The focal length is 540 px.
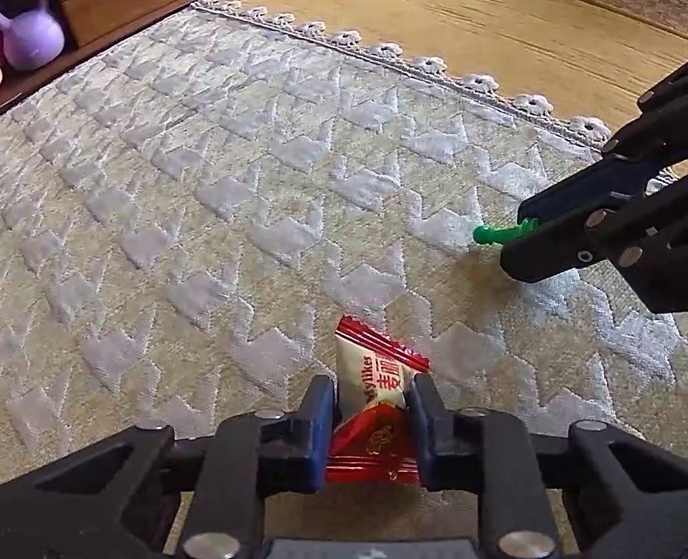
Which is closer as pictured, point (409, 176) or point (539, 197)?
point (539, 197)

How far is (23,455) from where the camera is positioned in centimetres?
17.5

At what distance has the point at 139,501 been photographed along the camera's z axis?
7.2 cm

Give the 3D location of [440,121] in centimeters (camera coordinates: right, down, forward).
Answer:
(4.9, -8.1, 26.5)

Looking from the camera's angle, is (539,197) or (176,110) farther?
(176,110)

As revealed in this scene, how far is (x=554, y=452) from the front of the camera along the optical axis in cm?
9.4

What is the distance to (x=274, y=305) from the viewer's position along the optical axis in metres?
0.206

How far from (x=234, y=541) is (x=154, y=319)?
0.526 feet

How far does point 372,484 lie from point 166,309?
0.111m

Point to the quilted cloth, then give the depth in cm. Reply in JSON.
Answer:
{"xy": [161, 227], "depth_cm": 24.2}

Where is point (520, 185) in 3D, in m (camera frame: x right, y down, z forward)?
(0.078, -0.042, 0.227)

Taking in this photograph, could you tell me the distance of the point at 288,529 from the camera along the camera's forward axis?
150mm

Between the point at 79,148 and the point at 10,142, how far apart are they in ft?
0.269

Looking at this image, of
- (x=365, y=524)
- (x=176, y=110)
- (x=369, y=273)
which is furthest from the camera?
(x=176, y=110)

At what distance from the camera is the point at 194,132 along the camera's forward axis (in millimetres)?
289

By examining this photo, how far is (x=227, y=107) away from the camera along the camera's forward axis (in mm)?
300

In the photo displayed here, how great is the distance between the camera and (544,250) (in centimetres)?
17.2

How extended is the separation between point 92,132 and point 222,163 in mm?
113
